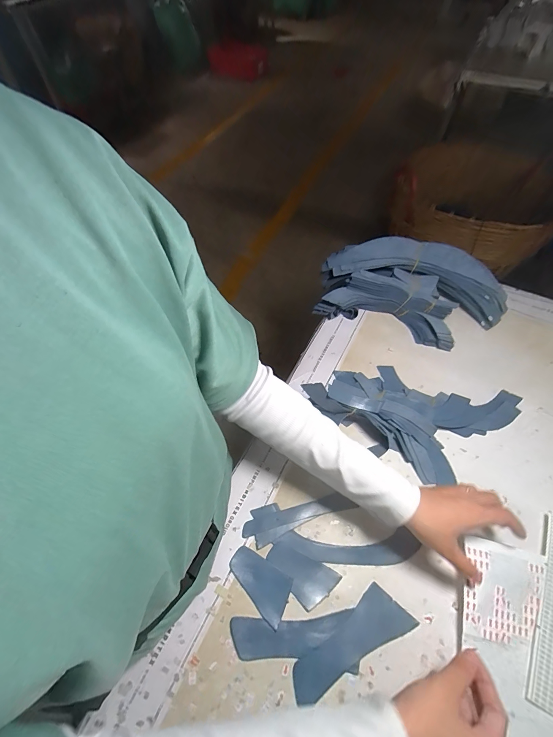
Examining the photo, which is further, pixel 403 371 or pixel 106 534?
pixel 403 371

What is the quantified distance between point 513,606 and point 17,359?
0.521 meters

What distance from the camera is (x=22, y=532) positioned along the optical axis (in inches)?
5.62

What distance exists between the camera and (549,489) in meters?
0.451

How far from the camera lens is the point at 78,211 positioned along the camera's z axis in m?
0.177

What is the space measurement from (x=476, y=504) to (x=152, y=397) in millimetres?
361

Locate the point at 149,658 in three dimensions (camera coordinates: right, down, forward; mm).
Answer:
(-138, 313, 351)

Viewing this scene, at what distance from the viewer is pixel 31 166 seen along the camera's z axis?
16.4cm

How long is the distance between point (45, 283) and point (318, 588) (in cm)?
41.5

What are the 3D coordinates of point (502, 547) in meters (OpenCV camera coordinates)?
(0.270, 0.214, 0.388)

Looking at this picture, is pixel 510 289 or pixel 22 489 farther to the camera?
pixel 510 289

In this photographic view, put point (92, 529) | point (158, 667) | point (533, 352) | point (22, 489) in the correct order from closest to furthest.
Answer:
point (22, 489)
point (92, 529)
point (158, 667)
point (533, 352)

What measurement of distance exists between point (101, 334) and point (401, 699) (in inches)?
14.68

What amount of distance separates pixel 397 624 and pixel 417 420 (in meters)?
0.251

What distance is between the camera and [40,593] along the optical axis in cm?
14.7

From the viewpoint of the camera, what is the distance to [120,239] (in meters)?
0.194

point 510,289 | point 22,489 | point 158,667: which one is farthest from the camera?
point 510,289

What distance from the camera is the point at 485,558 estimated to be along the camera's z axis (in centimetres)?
38.1

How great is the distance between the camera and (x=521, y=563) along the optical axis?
0.385 metres

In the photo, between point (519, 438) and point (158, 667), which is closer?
point (158, 667)

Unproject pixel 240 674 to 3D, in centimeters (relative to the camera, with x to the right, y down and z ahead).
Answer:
(-3.9, 32.7, 34.7)

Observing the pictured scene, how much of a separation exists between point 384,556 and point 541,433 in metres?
0.313

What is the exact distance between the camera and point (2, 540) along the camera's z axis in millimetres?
136
